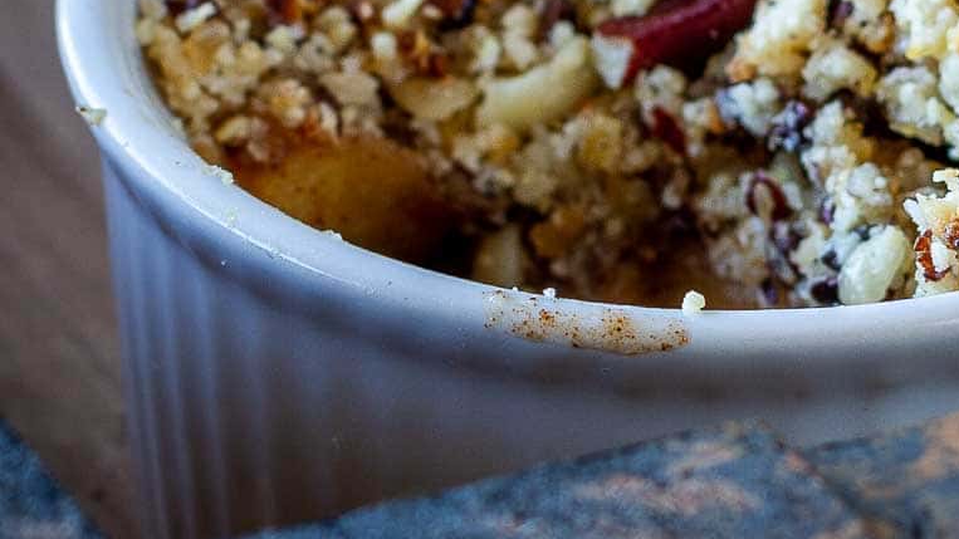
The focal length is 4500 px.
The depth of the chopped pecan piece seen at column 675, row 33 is 331 mm.
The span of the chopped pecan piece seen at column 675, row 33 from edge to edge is 6 mm.
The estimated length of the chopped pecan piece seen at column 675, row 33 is 12 mm.
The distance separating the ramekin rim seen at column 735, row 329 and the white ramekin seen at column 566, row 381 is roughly 12 mm.
